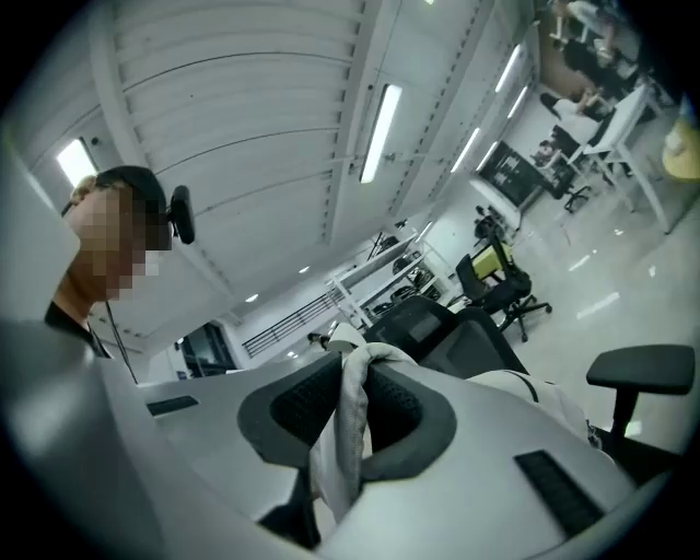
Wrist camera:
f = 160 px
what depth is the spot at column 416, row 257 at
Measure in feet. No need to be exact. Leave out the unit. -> 10
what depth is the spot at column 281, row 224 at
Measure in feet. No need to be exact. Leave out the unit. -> 7
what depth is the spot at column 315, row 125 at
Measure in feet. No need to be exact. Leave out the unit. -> 5
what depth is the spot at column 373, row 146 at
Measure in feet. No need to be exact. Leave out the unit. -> 5
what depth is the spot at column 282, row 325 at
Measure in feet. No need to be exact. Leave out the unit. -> 26
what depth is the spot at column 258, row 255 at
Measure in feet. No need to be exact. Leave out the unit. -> 8
